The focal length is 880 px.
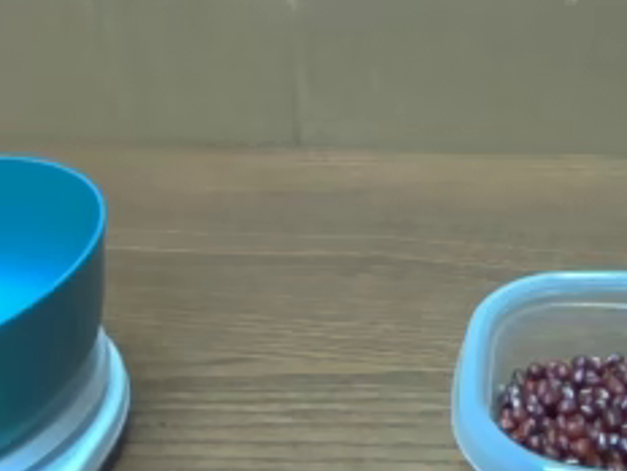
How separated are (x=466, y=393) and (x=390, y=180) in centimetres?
31.6

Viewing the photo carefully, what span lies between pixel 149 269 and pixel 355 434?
0.188 meters

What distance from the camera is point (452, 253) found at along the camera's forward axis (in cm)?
50.0

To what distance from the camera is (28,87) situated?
684 mm

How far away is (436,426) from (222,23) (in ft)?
1.168

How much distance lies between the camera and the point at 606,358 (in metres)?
0.337

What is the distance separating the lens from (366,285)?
47.9 centimetres

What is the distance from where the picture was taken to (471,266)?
48.6 cm

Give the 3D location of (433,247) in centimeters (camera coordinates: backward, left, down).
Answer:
(-50.8, -7.0, 0.6)

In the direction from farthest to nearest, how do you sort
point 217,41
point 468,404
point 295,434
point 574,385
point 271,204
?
point 217,41, point 271,204, point 295,434, point 574,385, point 468,404

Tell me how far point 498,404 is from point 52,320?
0.161 m

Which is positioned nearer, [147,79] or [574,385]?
[574,385]

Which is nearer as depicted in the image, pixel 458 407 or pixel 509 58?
pixel 458 407

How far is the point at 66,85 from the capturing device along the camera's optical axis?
0.675 m

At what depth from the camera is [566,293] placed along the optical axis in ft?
1.095

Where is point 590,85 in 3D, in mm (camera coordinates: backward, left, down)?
(-576, -188, -101)

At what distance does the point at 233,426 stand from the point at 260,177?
0.826 feet

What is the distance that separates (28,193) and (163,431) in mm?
121

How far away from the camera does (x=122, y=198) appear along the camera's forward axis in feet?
1.958

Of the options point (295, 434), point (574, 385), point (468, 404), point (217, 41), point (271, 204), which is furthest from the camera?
point (217, 41)

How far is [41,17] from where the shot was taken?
65.3cm

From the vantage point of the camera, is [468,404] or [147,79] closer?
[468,404]

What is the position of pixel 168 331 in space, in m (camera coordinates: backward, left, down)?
(-0.457, 0.073, 0.048)
